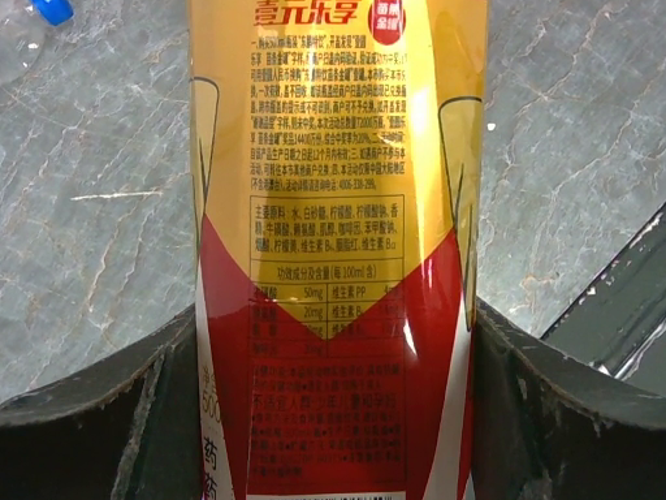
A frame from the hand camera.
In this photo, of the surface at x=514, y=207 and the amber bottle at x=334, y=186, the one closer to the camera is the amber bottle at x=334, y=186.
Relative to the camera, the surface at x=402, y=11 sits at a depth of 9 centimetres.
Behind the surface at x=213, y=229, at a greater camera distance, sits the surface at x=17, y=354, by 28 centimetres.
